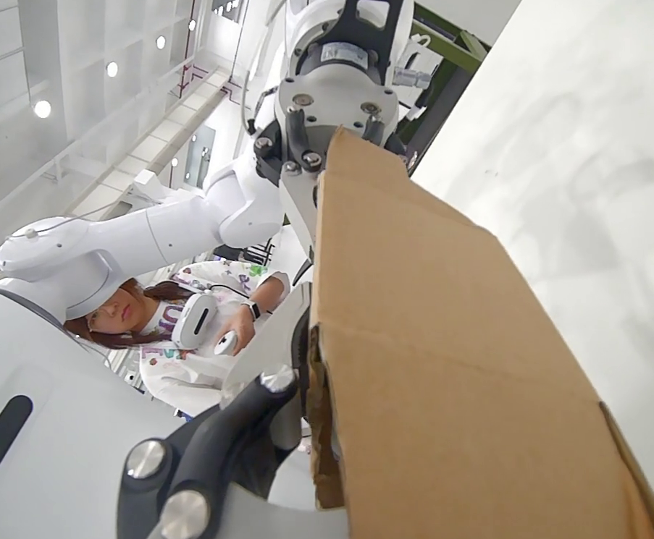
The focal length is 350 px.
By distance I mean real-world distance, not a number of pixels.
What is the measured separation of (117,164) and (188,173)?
112.9 centimetres

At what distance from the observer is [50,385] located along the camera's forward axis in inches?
13.33

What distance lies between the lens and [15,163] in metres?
4.24

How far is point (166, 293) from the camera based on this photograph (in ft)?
3.27

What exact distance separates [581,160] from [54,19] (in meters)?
5.63

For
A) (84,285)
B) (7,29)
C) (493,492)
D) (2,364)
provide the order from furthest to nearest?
1. (7,29)
2. (84,285)
3. (2,364)
4. (493,492)

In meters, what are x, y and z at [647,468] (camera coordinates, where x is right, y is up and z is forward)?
(0.176, -0.109, 0.169)

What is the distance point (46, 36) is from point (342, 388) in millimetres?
5787

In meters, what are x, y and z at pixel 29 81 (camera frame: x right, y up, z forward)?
(-3.769, 2.388, 4.150)

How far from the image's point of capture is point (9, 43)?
11.785ft

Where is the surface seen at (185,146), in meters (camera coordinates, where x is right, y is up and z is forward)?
(-2.569, 2.229, 6.175)

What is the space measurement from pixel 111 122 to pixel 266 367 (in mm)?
6703

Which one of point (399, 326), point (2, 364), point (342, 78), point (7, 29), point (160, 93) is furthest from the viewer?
point (160, 93)

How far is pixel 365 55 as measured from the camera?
216mm

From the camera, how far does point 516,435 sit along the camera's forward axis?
69 millimetres

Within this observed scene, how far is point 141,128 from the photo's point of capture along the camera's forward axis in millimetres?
5953

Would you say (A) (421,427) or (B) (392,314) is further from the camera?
(B) (392,314)

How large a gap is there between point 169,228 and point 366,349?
0.48 meters

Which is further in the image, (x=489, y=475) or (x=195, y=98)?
(x=195, y=98)

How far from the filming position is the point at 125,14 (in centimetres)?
471.5

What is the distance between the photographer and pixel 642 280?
20.4 cm

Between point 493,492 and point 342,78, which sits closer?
point 493,492

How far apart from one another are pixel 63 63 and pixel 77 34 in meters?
0.41
